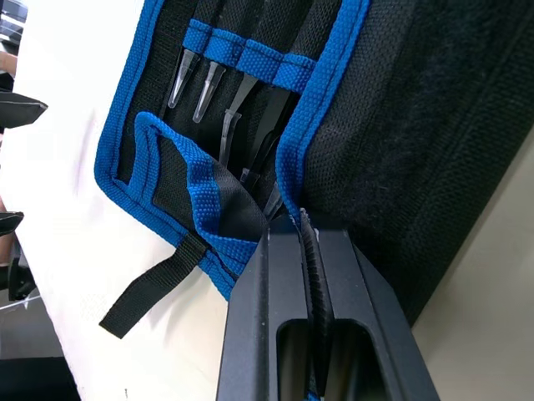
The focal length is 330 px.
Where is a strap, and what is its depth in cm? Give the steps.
Pixel: (145, 291)
Edges: (142, 275), (163, 296)
Apparent span = √((163 − 142)² + (296 − 275)²) = 30 px
Physical span ≈ 1.4 cm
Distance = focal length × physical span ÷ apparent span = 330 × 1.4 ÷ 30 = 15.4 cm
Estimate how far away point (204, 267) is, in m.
0.138
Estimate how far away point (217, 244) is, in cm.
10.7
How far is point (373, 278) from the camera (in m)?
0.068
